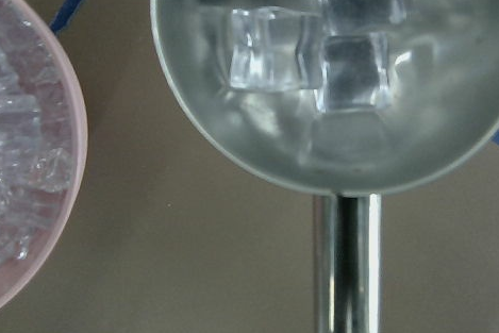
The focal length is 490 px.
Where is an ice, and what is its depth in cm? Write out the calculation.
Pixel: (354, 59)
Edges: (349, 36), (353, 110)
Apparent size = √((353 - 349)² + (110 - 36)²) = 74 px
Physical size ≈ 2.2 cm
Distance from the camera = focal length · physical size / apparent size = 490 · 2.2 / 74 = 14.6 cm
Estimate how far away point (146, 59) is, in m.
0.327
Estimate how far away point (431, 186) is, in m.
0.359
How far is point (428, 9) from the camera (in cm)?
15.1
